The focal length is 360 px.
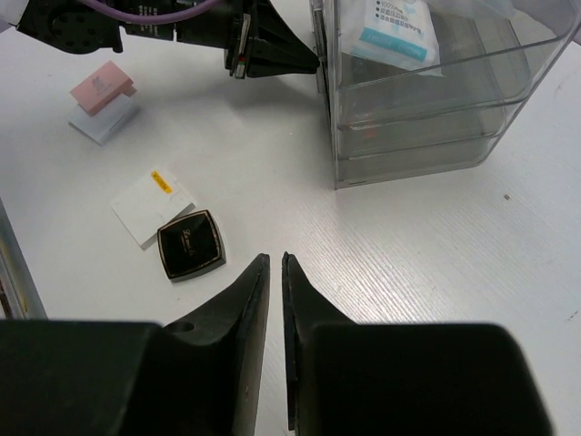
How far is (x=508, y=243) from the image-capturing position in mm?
357

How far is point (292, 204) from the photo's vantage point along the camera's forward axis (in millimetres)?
406

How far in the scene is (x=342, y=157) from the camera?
0.343 metres

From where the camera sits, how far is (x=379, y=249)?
37.3 centimetres

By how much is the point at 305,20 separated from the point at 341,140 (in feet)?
0.956

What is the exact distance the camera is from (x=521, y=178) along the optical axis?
0.380 m

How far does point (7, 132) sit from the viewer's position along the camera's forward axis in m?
0.510

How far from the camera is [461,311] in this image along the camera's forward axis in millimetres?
339

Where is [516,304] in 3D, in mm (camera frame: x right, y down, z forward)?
(216, 82, 334)

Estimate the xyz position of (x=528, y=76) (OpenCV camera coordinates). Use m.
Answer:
(0.184, -0.109, 0.273)

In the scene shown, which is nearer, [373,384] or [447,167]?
[373,384]

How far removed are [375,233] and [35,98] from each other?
532 mm

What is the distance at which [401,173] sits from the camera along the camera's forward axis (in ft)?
1.272

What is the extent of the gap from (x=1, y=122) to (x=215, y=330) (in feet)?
2.056

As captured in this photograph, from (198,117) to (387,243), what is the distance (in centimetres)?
29.2

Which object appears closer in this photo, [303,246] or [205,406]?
[205,406]

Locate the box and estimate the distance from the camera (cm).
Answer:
(189, 245), 38.3 cm

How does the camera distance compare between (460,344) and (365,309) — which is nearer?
(460,344)
